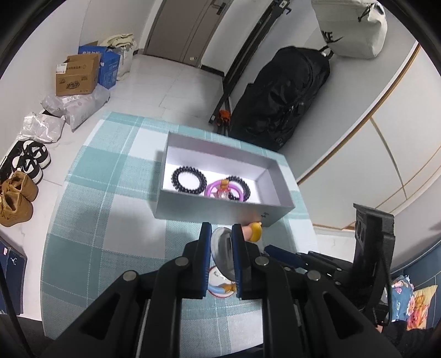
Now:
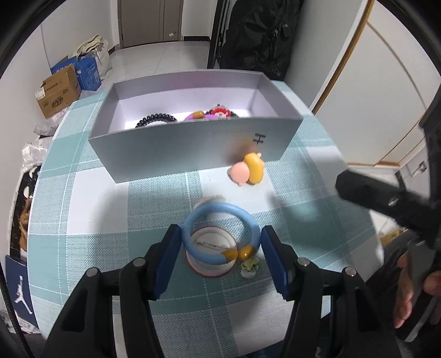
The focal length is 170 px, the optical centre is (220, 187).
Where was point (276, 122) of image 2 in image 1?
[278, 208]
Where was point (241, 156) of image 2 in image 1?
[248, 222]
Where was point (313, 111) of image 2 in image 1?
[299, 183]
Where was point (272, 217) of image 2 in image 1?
hidden
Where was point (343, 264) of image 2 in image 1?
hidden
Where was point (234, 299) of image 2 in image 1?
[232, 312]
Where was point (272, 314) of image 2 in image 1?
[253, 326]
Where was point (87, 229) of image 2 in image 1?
[126, 250]
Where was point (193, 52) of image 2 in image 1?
[205, 83]
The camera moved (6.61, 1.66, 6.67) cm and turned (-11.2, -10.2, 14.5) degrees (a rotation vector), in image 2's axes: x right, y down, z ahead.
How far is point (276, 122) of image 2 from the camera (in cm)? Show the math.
Match in image 1: (278, 208)
Lens distortion: too large to triangulate
Depth by eye ≈ 13.0 cm
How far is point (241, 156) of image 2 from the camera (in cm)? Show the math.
Match in image 1: (248, 222)
Lens distortion: small
With the camera's turn undone = (248, 222) rotated by (11.2, 10.2, -14.5) degrees = (283, 177)
Parallax in x = 283 − 241 = 42 px
Pixels from centre = 283 − 220 = 63 px
Depth = (focal length × move right − pixels from centre × move ahead) ÷ parallax = (170 × 6.61 − 63 × 6.67) ÷ 42 = (1123.7 − 420.21) ÷ 42 = 703.49 ÷ 42 = 16.7 cm
